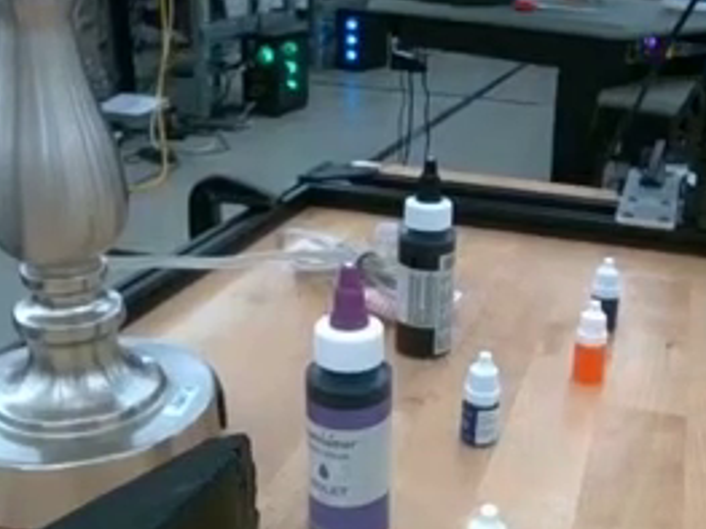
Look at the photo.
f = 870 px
Question: How distant is pixel [191, 140] from pixel [135, 291], in meters?
Answer: About 3.342m apart.

Question: distance camera pixel [135, 291]
I need it in meters.
Answer: The camera is 0.580m from pixel [135, 291].

Question: Distance of pixel [191, 140] from the lens, in meters?
Answer: It's about 3.835m away.

Question: Which is the more faraway one, pixel [473, 318] or pixel [683, 414]?
Answer: Pixel [473, 318] is further away.

Question: Find the distance between pixel [320, 259] and the camera. I need it in meters.
Answer: Maybe 0.644m.

Question: Checking: how far is pixel [669, 302] from my camera right now, in meters?
Answer: Approximately 0.604m.

Question: From this vantage point, how far off is pixel [199, 213], in meters?
Answer: Maybe 0.755m.

Question: Using depth, how far is pixel [669, 302] from pixel [473, 318], in meters?
Answer: About 0.149m, straight-line.

